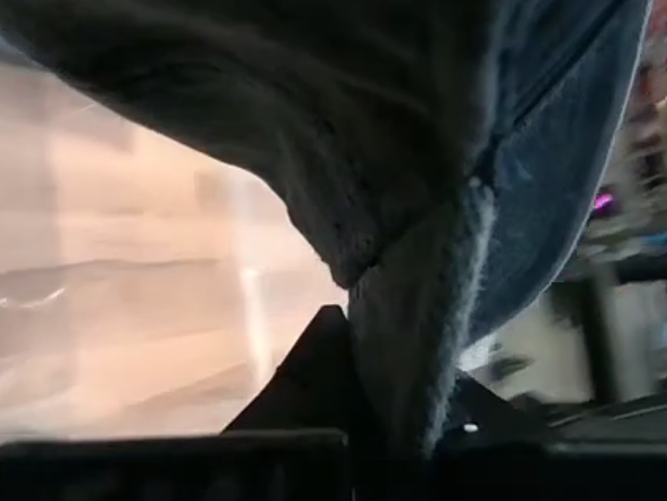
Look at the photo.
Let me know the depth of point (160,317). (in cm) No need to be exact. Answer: 37 cm
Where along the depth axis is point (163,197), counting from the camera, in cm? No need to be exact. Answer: 38 cm
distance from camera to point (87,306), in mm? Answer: 327 mm
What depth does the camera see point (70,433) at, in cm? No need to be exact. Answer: 31 cm
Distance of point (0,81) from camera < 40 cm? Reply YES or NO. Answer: YES
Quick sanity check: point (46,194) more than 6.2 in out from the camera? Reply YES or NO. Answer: YES
